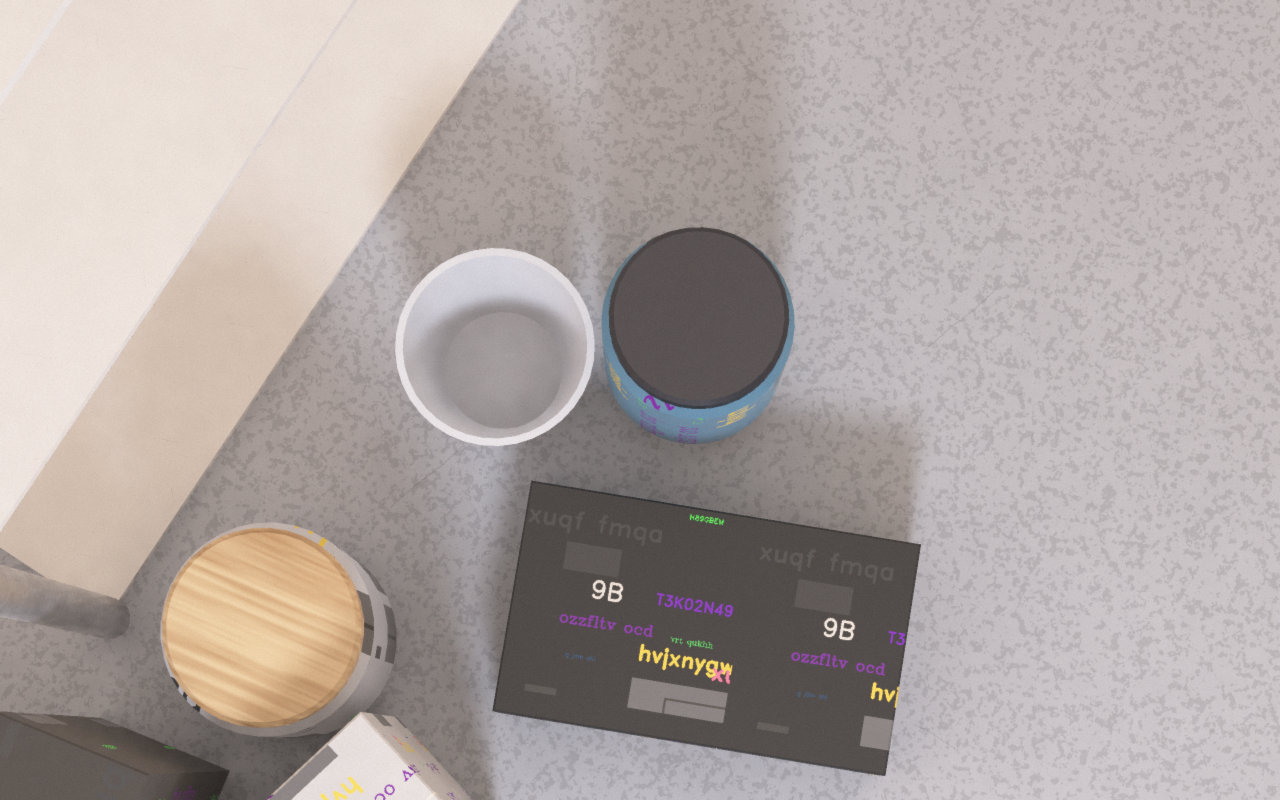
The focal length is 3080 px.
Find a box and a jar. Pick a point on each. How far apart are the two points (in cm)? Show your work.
Box: at (707, 628), depth ≈ 125.6 cm
Jar: at (696, 334), depth ≈ 119.9 cm
Gap in the image plane ≈ 11.9 cm
Depth gap = 125.6 − 119.9 = 5.7 cm
Straight-line distance = √(gap in the image plane² + depth gap²) = √(11.9² + 5.7²) = 13.2 cm
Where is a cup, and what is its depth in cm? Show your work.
Position in the image: (494, 347)
Edges: (425, 417), (565, 277)
Apparent size = √((565 − 425)² + (417 − 277)²) = 198 px
Actual size ≈ 8.0 cm
Distance = focal length × actual size / apparent size = 3080 × 8.0 / 198 = 124.4 cm
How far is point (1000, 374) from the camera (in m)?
1.325
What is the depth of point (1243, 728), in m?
1.308
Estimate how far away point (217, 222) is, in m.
1.326
